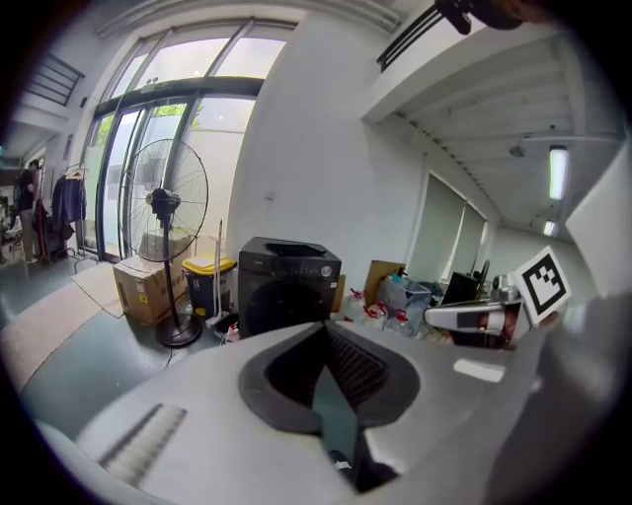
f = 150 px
distance camera the washing machine at pixel (x=288, y=287)
0.82 metres
Is the spot at (x=200, y=339) less than 0.4 metres from the camera?
no
Check: the spot at (x=202, y=149) nearer than 0.5 metres to camera?
no
At what distance from the camera does the spot at (x=214, y=223) appear?
1.50 metres
Distance between the spot at (x=416, y=185) and the washing machine at pixel (x=288, y=287) please
2.15 metres
Is the camera closer to the spot at (x=353, y=157) than to the spot at (x=416, y=185)?
yes
Tell me the distance from the viewpoint to the spot at (x=364, y=262).
1.81 metres
